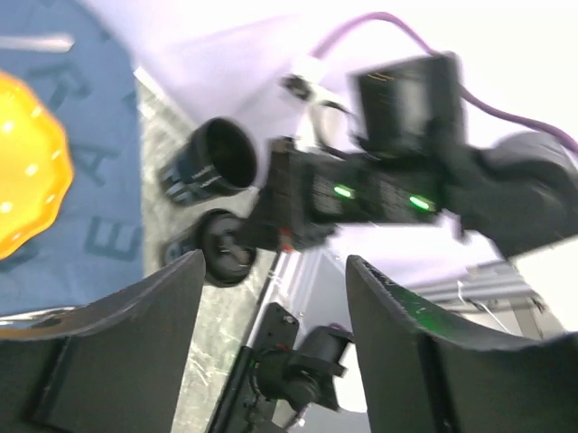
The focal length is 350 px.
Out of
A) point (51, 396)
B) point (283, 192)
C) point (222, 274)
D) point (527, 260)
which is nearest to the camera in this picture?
point (51, 396)

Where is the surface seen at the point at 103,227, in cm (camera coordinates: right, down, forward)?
(-20.6, 1.0, 39.1)

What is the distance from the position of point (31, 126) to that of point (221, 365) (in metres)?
0.351

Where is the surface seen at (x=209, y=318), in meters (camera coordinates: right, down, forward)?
(-0.104, 0.132, 0.466)

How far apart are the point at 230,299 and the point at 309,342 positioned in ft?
0.446

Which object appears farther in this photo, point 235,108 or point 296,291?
point 296,291

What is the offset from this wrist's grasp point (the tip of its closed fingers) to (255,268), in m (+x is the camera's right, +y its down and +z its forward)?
(-0.045, 0.059, 0.401)

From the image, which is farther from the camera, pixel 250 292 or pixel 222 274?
pixel 250 292

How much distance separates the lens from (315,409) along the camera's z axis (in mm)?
559

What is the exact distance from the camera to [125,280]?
15.55 inches

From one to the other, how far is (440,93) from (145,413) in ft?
0.753

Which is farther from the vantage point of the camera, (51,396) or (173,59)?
(173,59)

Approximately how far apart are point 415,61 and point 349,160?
8.7 cm

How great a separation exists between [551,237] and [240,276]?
0.279m

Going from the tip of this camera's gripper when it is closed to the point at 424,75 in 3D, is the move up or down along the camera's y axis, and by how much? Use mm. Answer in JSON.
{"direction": "up", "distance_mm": 109}

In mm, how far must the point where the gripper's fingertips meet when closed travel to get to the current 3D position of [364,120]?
143

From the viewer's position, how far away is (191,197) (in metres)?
0.432

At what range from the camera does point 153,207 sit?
0.449m

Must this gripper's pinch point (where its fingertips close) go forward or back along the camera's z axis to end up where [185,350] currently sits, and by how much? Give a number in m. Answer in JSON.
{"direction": "back", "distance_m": 0.024}

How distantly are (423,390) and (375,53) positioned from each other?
0.425 metres

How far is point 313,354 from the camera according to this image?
15.92 inches

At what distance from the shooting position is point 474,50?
387mm

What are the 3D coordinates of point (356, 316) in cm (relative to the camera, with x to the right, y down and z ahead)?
(2.4, 3.4, 12.5)

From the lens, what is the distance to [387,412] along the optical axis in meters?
0.086

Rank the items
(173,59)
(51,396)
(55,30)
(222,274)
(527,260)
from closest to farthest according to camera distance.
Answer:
(51,396), (527,260), (222,274), (55,30), (173,59)

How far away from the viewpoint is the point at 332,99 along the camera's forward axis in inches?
12.66

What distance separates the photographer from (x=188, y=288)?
0.127 metres
